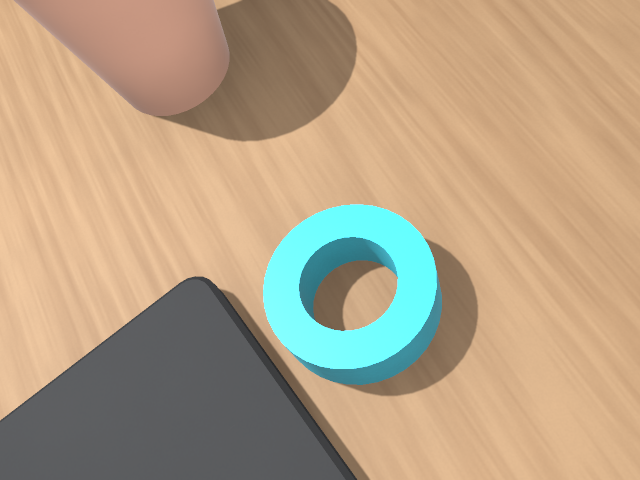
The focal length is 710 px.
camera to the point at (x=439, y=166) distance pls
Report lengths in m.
Roughly 0.256 meters
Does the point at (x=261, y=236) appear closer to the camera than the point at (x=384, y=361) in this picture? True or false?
False
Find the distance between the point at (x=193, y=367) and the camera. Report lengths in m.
Roughly 0.232 meters
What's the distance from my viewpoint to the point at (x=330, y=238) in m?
Roughly 0.232 meters
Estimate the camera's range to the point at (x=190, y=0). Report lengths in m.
Roughly 0.254 meters
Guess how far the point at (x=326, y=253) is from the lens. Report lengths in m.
Roughly 0.237 meters
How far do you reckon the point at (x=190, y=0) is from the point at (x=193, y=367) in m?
Roughly 0.130 meters
